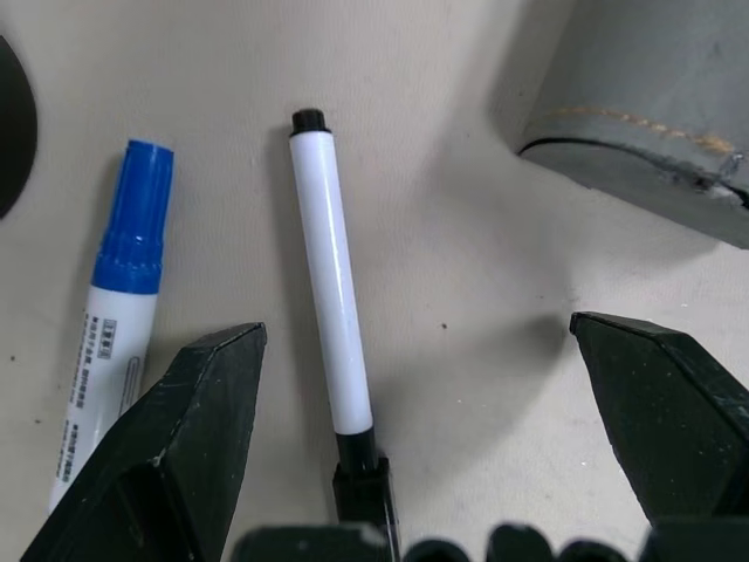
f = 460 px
Could you estimate how far the marker at (121,307) is from the camera? 10.2 centimeters
Guess the length of the blue cap. 3.4 centimeters
What's the z-distance of the blue cap from the camera? 10.1 centimeters
The blue cap at (129,260) to the marker at (121,307), how far? 1.1 centimeters
